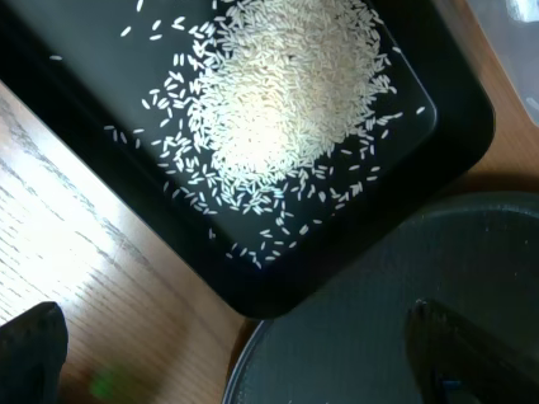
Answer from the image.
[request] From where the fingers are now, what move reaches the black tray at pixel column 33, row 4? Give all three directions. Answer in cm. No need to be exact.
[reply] 11 centimeters to the left, 6 centimeters up, 16 centimeters forward.
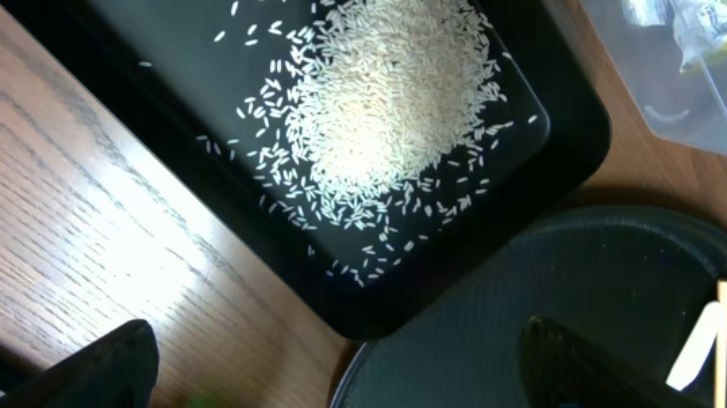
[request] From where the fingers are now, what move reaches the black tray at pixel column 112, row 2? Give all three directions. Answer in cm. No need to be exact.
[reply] 11 centimeters to the left, 6 centimeters up, 16 centimeters forward.
